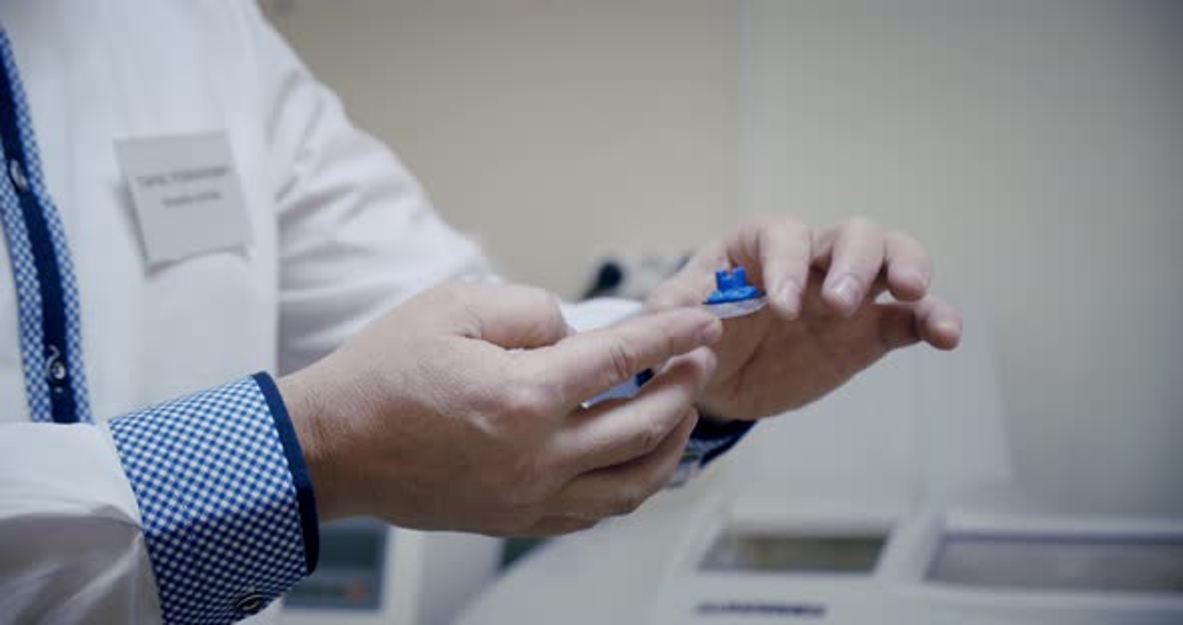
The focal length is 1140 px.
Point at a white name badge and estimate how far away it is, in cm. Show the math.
Pixel: (185, 195)
Edge pixels: (145, 139), (223, 249)
Apparent size = √((223 − 145)² + (249 − 139)²) = 135 px
Actual size ≈ 5.3 cm
Depth = focal length × actual size / apparent size = 1140 × 5.3 / 135 = 44.8 cm
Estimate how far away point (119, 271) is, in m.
0.422
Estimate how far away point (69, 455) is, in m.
0.322
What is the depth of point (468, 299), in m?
0.359
